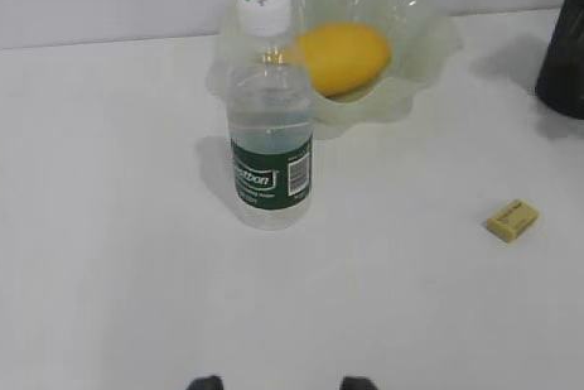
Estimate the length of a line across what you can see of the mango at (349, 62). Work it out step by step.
True size: about 6.2 cm
Endpoints: (330, 23), (361, 85)
Size in the image = sqrt((361 - 330)^2 + (85 - 23)^2) = 69 px
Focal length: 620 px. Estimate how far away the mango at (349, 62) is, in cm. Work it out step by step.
Depth = focal length * true size / size in the image = 620 * 6.2 / 69 = 55.7 cm
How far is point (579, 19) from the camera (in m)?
0.498
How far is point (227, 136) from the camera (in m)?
0.543
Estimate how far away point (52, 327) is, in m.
0.415
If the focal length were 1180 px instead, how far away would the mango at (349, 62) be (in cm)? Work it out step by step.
Depth = focal length * true size / size in the image = 1180 * 6.2 / 69 = 106.0 cm
